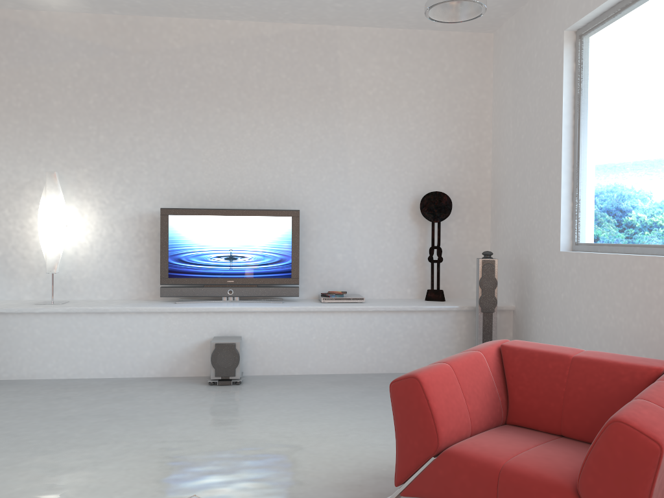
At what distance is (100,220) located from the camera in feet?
18.9

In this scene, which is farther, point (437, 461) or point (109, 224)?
point (109, 224)

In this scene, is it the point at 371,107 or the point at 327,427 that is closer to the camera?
the point at 327,427

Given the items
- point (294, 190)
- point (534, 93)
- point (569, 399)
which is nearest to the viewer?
point (569, 399)

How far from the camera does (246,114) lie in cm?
590

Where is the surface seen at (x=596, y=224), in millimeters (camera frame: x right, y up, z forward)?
(2041, 188, 4441)

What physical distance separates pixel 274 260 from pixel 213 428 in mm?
2162

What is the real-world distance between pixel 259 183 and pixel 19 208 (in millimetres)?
2368

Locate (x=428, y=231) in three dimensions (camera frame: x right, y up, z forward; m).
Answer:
(1.03, 0.19, 6.14)

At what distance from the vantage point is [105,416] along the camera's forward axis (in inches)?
162

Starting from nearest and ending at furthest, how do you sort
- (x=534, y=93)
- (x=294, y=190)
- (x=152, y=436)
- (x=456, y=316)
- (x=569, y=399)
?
1. (x=569, y=399)
2. (x=152, y=436)
3. (x=534, y=93)
4. (x=456, y=316)
5. (x=294, y=190)

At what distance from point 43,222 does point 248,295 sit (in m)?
2.01

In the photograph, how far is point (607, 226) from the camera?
169 inches

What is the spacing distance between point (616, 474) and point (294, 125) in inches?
184

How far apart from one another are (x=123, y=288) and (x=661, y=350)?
4.72m

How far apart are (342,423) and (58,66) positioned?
444 cm

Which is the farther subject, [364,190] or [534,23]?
[364,190]

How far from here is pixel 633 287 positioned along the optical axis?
3.78 meters

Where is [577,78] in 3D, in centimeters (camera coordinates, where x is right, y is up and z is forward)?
(199, 138, 467)

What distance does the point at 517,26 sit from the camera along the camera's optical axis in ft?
18.3

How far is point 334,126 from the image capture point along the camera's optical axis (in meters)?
6.01

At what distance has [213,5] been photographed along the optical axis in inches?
216

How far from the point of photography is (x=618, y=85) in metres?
4.17
